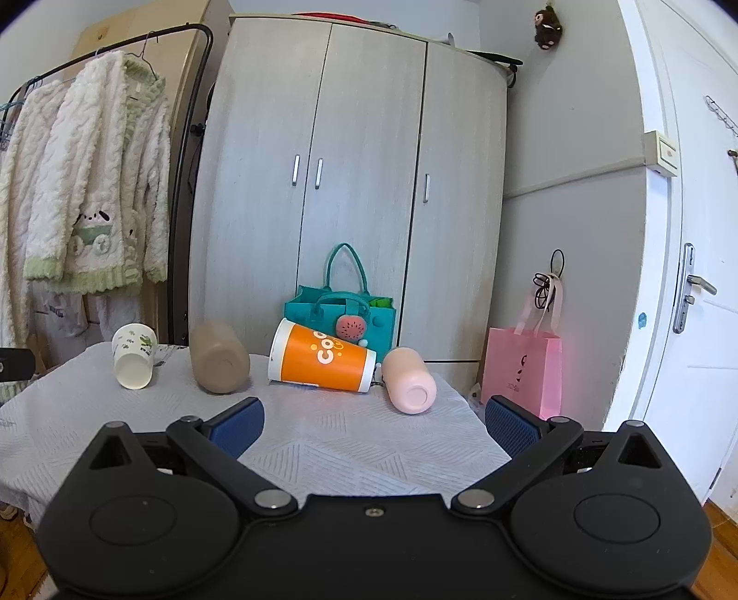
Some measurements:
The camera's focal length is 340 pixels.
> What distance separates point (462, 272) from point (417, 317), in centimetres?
22.7 cm
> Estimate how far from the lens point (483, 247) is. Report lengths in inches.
45.8 in
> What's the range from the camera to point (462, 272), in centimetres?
116.3 cm
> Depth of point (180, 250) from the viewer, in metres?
1.088 m
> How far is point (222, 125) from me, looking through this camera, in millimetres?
863 mm
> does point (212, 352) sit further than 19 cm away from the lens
yes
